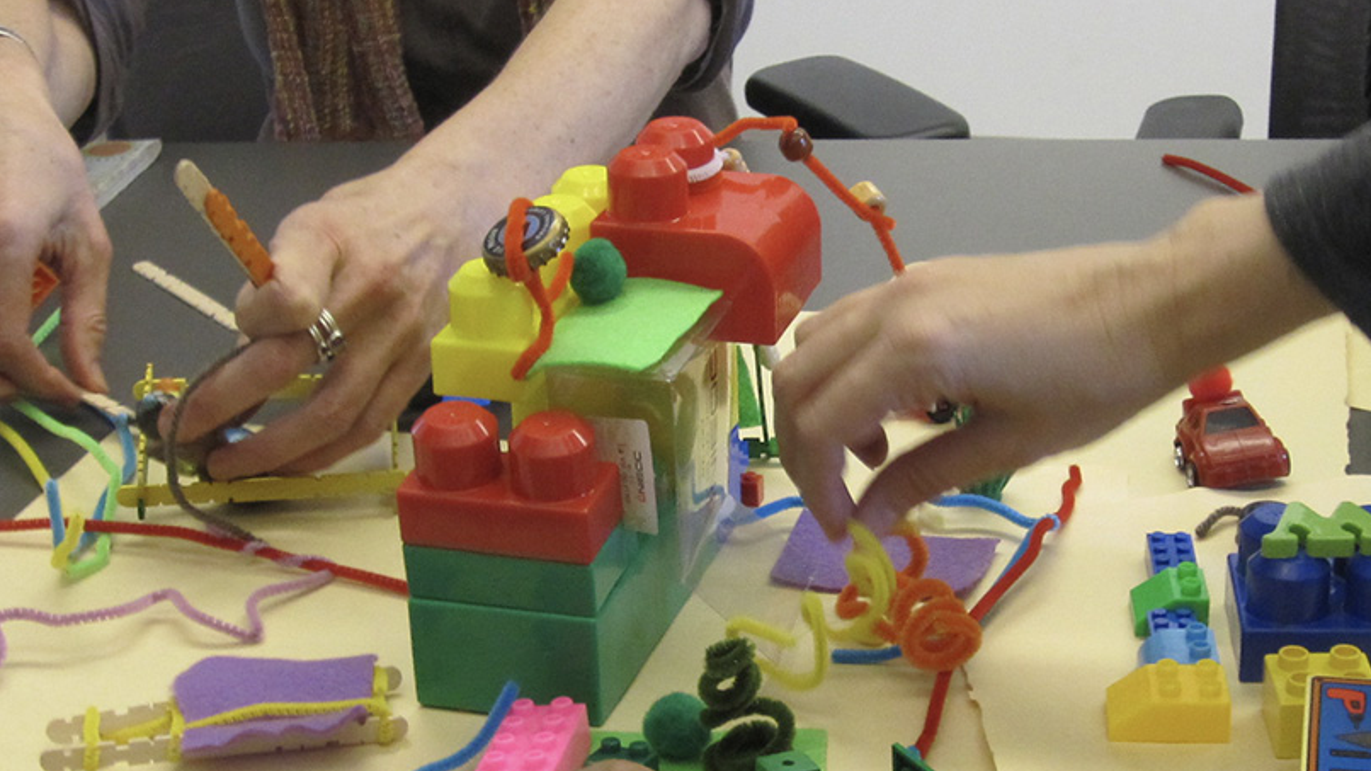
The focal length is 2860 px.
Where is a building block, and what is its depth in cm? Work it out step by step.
Location: (546, 642)
Opposite edges: (414, 676), (679, 610)
Size in pixels = sqrt((679 - 414)^2 + (676 - 610)^2) = 273 px
Physical size ≈ 8.6 cm
Depth = focal length * physical size / size in pixels = 2860 * 8.6 / 273 = 90.1 cm
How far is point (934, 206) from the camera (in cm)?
127.9
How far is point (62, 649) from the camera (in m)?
0.967
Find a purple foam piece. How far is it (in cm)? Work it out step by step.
Location: (830, 559)
Opposite edges: (776, 559), (990, 559)
Size in pixels = 990 - 776 = 214 px
Physical size ≈ 7.3 cm
Depth = focal length * physical size / size in pixels = 2860 * 7.3 / 214 = 97.6 cm
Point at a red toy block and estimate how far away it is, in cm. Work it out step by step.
Location: (509, 487)
Opposite edges: (409, 474), (620, 501)
Size in pixels = sqrt((620 - 409)^2 + (501 - 474)^2) = 213 px
Physical size ≈ 6.6 cm
Depth = focal length * physical size / size in pixels = 2860 * 6.6 / 213 = 88.6 cm
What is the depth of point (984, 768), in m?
0.871
